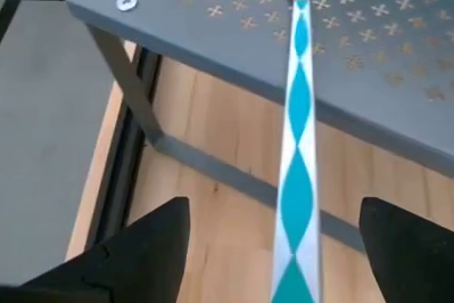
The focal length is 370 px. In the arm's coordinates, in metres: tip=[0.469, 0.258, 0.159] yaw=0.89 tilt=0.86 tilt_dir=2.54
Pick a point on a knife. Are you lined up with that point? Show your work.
Knife: pixel (297, 173)
Spot straight below the gripper: (278, 216)
Gap right in the image ≈ 0.007 m
Gap up in the image ≈ 0.013 m
Image right, in the arm's axes = (cos(yaw), sin(yaw)) = (cos(0.89), sin(0.89)) = (0.629, 0.777)
Image up, in the arm's axes = (-sin(yaw), cos(yaw)) = (-0.777, 0.629)
Move = gap right × image right + gap up × image up = 0.007 × (0.629, 0.777) + 0.013 × (-0.777, 0.629) = (-0.006, 0.014) m
Goal = tip + move = (0.469, 0.258) + (-0.006, 0.014) = (0.463, 0.272) m
Distance to move = √((-0.006)² + 0.014²) = 0.015 m
Lined up (within 0.02 m)? 0.015 < 0.02, so yes
